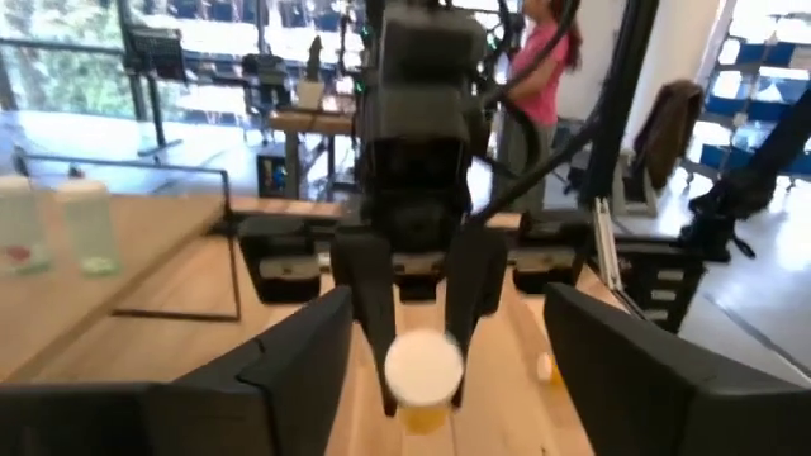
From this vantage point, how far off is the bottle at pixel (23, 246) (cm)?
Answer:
26.6 cm
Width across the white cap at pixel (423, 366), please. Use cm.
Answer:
2.7 cm
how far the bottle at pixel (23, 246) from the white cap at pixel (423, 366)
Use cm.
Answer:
28.9 cm
